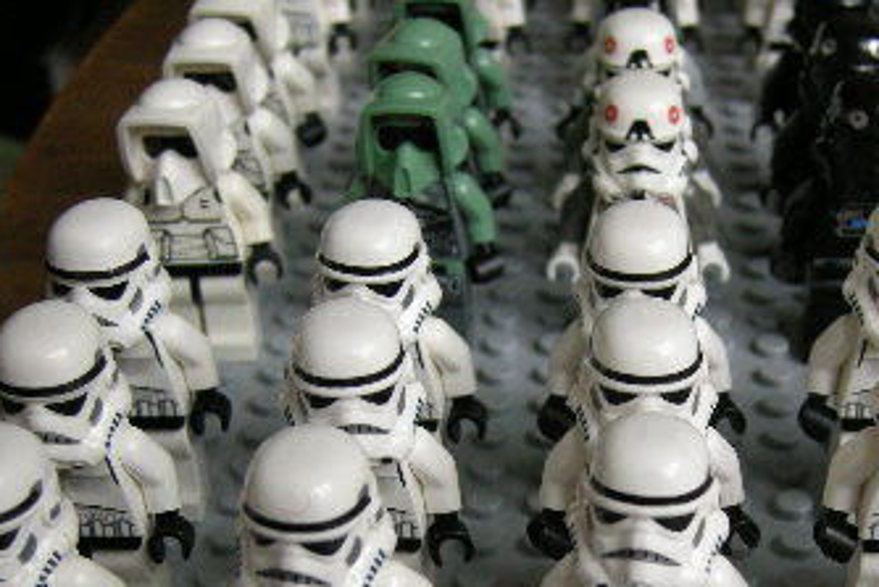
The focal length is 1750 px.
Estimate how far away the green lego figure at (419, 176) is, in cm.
24.9
